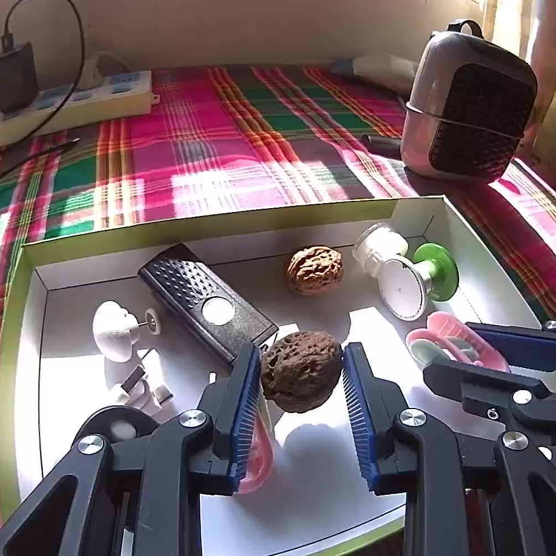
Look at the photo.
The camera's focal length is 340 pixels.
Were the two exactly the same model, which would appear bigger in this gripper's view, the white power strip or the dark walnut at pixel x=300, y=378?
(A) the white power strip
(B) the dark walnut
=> (B)
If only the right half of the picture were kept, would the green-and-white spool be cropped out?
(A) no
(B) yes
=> (A)
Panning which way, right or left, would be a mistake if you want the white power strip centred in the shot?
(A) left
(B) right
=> (B)
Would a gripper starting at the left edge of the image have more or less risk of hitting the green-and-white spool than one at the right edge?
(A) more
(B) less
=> (B)
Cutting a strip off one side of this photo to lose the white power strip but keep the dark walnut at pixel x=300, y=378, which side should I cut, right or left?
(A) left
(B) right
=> (A)
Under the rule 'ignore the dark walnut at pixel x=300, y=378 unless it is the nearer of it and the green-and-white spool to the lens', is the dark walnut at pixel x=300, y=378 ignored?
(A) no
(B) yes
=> (A)
